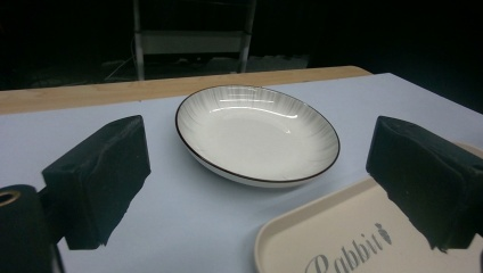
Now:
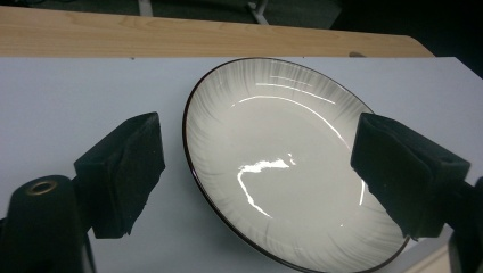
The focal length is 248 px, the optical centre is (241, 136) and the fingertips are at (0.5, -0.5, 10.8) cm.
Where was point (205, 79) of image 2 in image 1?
[187, 100]
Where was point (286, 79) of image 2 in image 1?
[245, 97]
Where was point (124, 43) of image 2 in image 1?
[133, 96]
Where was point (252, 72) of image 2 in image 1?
[220, 95]
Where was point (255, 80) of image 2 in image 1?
[223, 100]
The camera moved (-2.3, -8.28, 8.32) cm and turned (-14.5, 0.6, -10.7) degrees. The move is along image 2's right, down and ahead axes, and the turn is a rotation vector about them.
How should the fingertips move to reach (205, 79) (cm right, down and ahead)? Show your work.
Match in image 1: (187, 100)
Lens distortion: small
Corrected for the turn = (187, 100) rotated by (14.5, -0.6, 10.7) degrees = (194, 21)
Shift in y = 21 − 79 = -58 px
Pixels from centre = 21 − 136 = -115 px
Depth = (focal length × move down − pixels from centre × move ahead) / shift = (248 × (-8.28) − (-115) × 8.32) / (-58) = (-2053.44 − (-956.8)) / (-58) = -1096.64 / (-58) = 18.9 cm
Right of the camera = (x − centre x) × depth / focal length = (205 − 241) × 18.9 / 248 = -2.7 cm
Down from the camera = (y − centre y) × depth / focal length = (79 − 136) × 18.9 / 248 = -4.3 cm
From the fingertips = (right, down, depth) − fingertips = (-2.7, -4.3, 18.9) − (0.5, -0.5, 10.8) = (-3.2, -3.8, 8.1) cm
Would the fingertips close on that exact spot? no
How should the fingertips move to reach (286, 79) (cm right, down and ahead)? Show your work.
Match in image 1: (245, 97)
Lens distortion: small
Corrected for the turn = (245, 97) rotated by (14.5, -0.6, 10.7) degrees = (256, 30)
Shift in y = 30 − 79 = -49 px
Pixels from centre = 30 − 136 = -106 px
Depth = (focal length × move down − pixels from centre × move ahead) / shift = (248 × (-8.28) − (-106) × 8.32) / (-49) = (-2053.44 − (-881.92)) / (-49) = -1171.52 / (-49) = 23.9 cm
Right of the camera = (x − centre x) × depth / focal length = (286 − 241) × 23.9 / 248 = 4.3 cm
Down from the camera = (y − centre y) × depth / focal length = (79 − 136) × 23.9 / 248 = -5.5 cm
From the fingertips = (right, down, depth) − fingertips = (4.3, -5.5, 23.9) − (0.5, -0.5, 10.8) = (3.8, -5.0, 13.1) cm
Would the fingertips close on that exact spot? no
